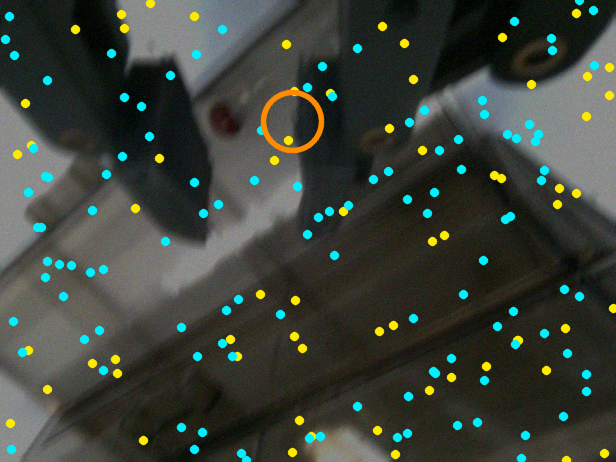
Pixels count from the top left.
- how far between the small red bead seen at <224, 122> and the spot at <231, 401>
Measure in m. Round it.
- 0.08m
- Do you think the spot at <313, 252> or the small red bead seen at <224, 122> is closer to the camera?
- the small red bead seen at <224, 122>
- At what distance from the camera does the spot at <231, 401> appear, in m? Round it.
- 0.11m
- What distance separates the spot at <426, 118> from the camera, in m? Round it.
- 0.13m
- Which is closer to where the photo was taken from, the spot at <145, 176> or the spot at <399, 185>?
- the spot at <145, 176>
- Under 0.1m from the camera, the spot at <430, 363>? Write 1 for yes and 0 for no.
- 1
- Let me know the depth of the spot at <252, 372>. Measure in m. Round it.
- 0.12m
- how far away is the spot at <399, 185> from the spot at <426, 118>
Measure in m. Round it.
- 0.02m
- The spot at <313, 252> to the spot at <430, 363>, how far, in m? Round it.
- 0.08m
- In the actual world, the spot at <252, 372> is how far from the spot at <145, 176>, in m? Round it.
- 0.07m
